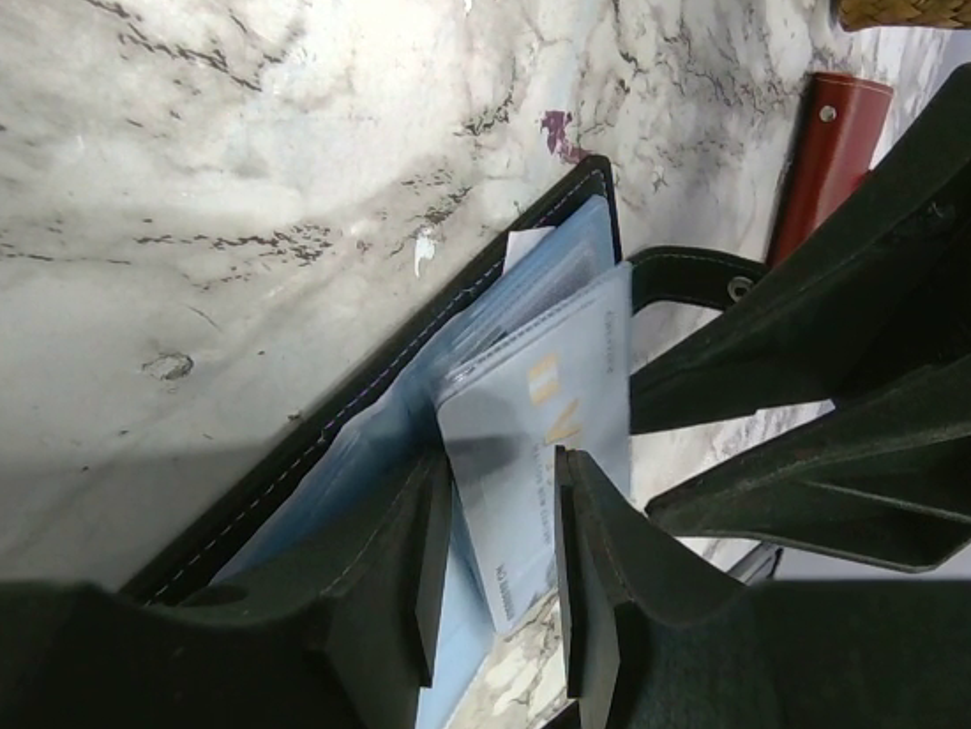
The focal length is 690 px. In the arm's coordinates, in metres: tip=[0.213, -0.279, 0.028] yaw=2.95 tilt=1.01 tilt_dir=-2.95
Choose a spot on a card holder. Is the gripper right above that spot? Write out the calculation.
Card holder: pixel (186, 565)
Going straight down, the gripper lands at: (484, 456)
Gap right in the image ≈ -0.061 m
Gap up in the image ≈ 0.013 m (as if seen from straight overhead; perspective puts the point's pixel below the landing spot)
Image right, in the arm's axes = (cos(yaw), sin(yaw)) = (cos(2.95), sin(2.95)) = (-0.982, 0.190)
Image up, in the arm's axes = (-sin(yaw), cos(yaw)) = (-0.190, -0.982)
Move = gap right × image right + gap up × image up = -0.061 × (-0.982, 0.190) + 0.013 × (-0.190, -0.982) = (0.057, -0.024) m
Goal = tip + move = (0.213, -0.279) + (0.057, -0.024) = (0.270, -0.303) m
Length of the move = √(0.057² + (-0.024)²) = 0.062 m
Lined up (within 0.02 m)? 0.062 ≥ 0.02, so no
